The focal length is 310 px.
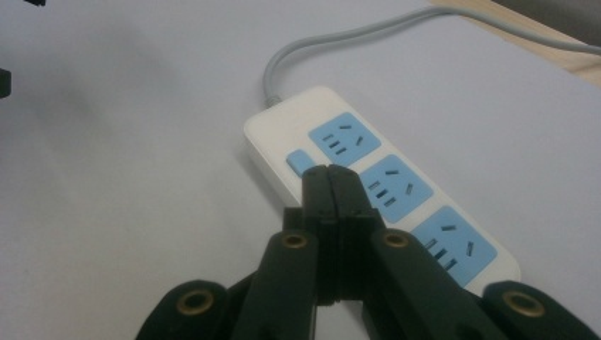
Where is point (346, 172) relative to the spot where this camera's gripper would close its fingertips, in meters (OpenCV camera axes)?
(0.009, -0.008, 0.006)

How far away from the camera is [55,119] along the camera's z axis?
0.236 metres

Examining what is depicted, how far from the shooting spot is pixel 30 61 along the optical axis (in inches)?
10.71

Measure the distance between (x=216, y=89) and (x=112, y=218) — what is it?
125 millimetres

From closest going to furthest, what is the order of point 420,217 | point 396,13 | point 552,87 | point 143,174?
1. point 420,217
2. point 143,174
3. point 552,87
4. point 396,13

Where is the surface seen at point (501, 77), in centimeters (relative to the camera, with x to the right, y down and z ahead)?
(17.5, -8.2, 26.5)

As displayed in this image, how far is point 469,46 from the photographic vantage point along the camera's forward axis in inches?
11.32

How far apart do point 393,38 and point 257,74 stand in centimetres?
13.5

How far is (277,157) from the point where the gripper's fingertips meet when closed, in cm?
7.5

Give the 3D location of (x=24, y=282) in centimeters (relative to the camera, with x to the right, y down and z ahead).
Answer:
(-15.4, 6.3, 17.2)

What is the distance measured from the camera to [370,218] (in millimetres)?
83

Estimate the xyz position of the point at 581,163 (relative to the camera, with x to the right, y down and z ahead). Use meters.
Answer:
(0.201, -0.005, 0.217)

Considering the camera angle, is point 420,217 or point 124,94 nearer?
point 420,217

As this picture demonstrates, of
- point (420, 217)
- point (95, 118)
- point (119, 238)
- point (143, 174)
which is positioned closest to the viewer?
point (420, 217)

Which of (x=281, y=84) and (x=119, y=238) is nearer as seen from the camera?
(x=119, y=238)

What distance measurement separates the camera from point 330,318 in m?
0.163

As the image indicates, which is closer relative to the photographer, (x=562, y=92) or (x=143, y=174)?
(x=143, y=174)

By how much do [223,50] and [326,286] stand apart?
0.842 ft

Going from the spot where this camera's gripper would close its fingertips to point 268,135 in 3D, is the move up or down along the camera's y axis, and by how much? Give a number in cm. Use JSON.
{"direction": "up", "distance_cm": 3.0}

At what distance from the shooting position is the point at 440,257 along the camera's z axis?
150 millimetres

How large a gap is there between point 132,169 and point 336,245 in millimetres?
182

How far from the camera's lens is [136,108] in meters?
0.243

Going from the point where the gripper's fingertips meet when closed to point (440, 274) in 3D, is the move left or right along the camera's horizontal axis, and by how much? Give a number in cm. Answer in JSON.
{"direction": "right", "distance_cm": 1.9}

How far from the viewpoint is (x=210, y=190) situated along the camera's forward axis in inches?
8.02

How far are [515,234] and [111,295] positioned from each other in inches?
9.44

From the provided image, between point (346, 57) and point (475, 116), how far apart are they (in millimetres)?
119

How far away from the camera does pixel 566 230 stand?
190 millimetres
